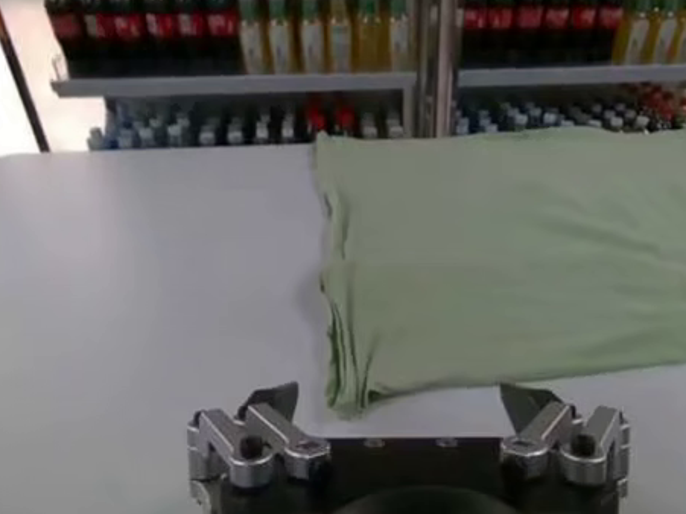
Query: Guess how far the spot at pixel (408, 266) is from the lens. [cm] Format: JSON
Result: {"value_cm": 38.6}
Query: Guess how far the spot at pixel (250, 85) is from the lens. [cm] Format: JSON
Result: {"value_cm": 125.3}
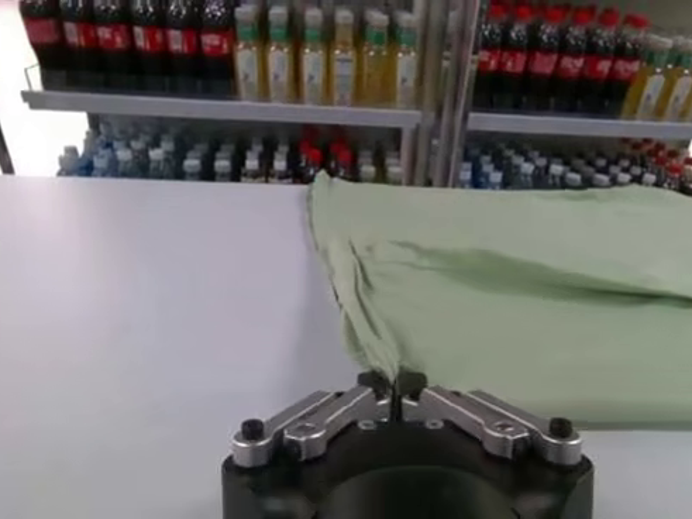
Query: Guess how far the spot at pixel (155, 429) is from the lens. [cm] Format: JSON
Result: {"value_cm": 19.6}
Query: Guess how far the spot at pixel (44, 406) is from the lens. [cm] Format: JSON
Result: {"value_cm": 20.4}
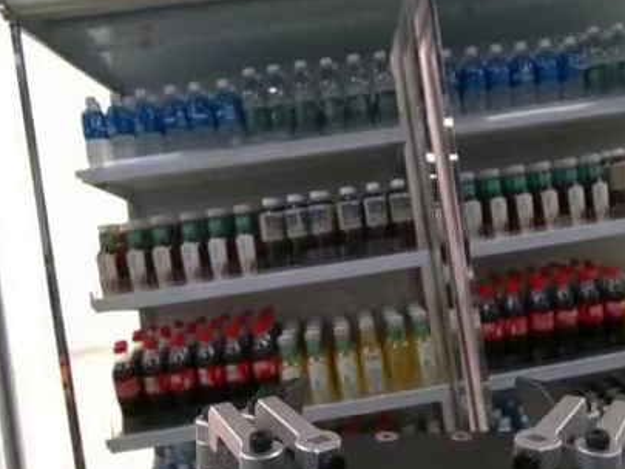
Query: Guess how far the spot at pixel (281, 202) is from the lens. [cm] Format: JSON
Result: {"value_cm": 139.6}
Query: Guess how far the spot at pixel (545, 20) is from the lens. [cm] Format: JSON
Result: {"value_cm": 165.4}
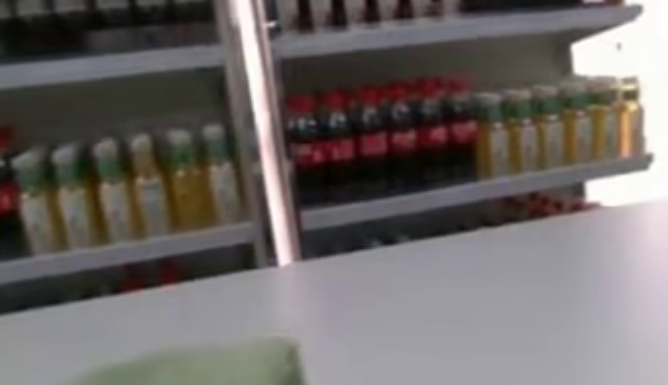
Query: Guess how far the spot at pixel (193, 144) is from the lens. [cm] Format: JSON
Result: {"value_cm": 134.6}
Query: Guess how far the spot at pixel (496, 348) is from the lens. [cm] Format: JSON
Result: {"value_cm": 37.0}
